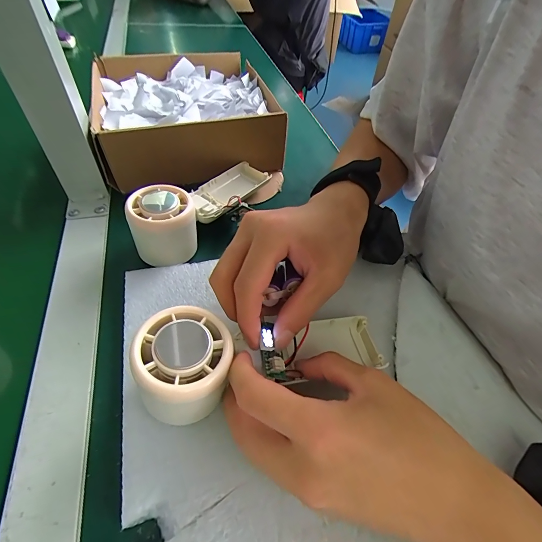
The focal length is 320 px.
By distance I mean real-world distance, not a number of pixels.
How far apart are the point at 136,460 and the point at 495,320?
0.248m

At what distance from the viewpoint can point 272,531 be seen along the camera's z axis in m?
0.172

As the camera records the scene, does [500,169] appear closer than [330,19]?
Yes

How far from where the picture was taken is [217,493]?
0.179m

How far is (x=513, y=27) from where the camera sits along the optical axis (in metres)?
0.185

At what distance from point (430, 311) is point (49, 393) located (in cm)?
28.8

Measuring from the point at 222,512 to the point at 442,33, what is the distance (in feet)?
1.133

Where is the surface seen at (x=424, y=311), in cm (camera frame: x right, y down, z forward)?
(12.4, 3.2, 25.6)

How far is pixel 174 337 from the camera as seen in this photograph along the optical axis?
0.199m

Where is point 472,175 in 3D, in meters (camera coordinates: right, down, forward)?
(0.138, -0.065, 0.217)

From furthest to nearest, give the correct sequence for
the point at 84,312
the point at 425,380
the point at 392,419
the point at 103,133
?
the point at 103,133, the point at 84,312, the point at 425,380, the point at 392,419

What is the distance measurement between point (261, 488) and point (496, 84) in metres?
0.283

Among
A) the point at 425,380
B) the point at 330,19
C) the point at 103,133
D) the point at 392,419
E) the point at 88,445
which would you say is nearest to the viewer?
the point at 392,419

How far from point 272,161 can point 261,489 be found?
0.327 meters

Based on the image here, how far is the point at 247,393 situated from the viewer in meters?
0.157

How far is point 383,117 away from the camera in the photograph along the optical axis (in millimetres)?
317

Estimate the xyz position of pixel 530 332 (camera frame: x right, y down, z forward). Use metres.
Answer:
(0.157, 0.037, 0.192)

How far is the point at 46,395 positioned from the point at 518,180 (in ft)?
1.085

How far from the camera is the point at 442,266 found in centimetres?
25.6

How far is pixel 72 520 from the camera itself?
0.176 meters

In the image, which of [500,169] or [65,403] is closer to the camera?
[500,169]

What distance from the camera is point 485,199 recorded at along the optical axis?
20.2 cm

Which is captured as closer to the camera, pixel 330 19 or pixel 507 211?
pixel 507 211
